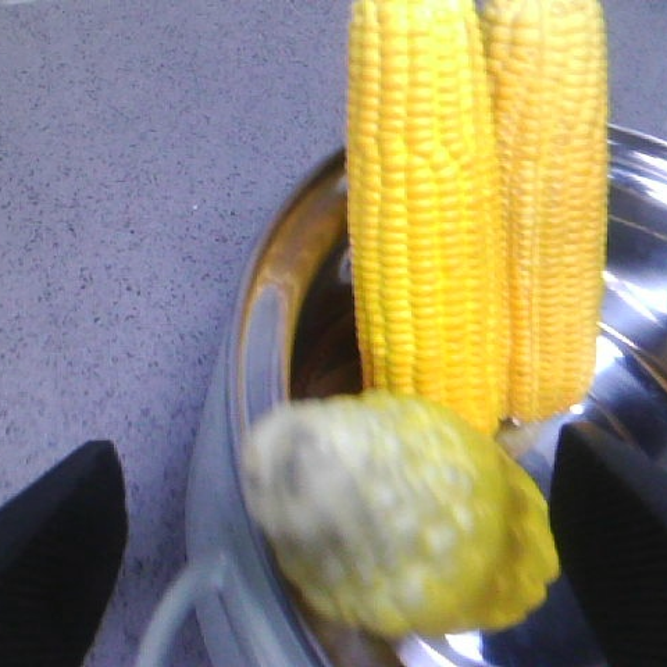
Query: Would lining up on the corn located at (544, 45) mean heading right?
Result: Yes.
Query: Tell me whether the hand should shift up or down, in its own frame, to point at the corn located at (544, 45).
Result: up
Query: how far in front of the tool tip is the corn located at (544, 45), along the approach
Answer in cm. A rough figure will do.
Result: 12
